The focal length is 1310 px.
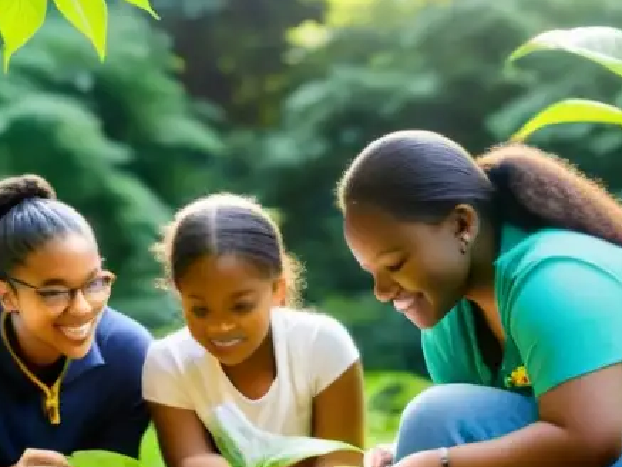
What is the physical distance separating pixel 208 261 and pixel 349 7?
7.03 metres

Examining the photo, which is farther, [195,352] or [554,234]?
[195,352]

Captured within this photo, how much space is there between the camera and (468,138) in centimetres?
749

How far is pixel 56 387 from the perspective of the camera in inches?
102

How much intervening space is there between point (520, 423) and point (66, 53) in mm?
6858

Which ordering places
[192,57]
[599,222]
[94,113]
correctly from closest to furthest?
[599,222] → [94,113] → [192,57]

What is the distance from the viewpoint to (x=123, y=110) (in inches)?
346

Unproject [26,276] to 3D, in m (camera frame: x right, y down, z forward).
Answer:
(-0.53, 0.08, 2.44)

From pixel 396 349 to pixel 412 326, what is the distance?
6.8 inches

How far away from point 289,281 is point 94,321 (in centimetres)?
40

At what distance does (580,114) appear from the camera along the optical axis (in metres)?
2.57

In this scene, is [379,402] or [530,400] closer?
[530,400]

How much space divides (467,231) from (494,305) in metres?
0.18

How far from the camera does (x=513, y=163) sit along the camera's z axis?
2174mm

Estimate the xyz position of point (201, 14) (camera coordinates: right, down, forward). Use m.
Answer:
(-0.89, -1.77, 10.59)

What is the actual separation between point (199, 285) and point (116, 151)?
5688mm

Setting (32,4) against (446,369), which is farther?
(446,369)

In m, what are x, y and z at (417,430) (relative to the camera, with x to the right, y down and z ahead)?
(0.17, 0.32, 2.13)

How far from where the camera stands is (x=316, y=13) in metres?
10.8

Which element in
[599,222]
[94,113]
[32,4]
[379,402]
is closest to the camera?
[32,4]

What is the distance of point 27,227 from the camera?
2.45m

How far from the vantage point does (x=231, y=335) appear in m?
2.39

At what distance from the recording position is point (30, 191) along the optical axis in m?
2.62
